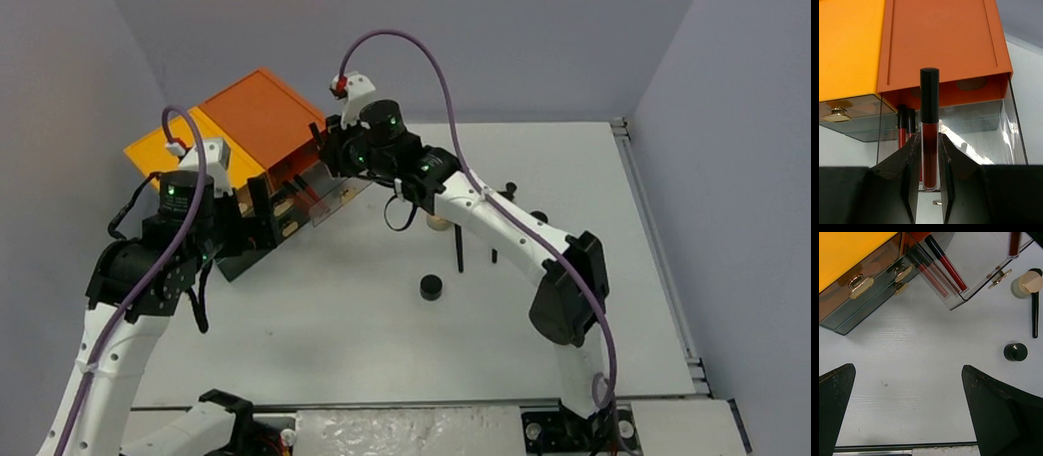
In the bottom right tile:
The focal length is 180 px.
Question: am i left of the gold-lidded jar at pixel [1027, 283]
Answer: yes

Question: How far in the gripper's pointing direction does the round black compact at pixel [1015, 352] lie beyond the fingertips (millimeters)?
Answer: 188

Question: Which way should I jog the tool to line it up with the round black compact at pixel [1015, 352], left or right?
Answer: right

Question: Please estimate how far the gold-lidded jar at pixel [1027, 283] lies ahead of the gripper tips along its pointing axis. In millimeters, please.
Answer: 320

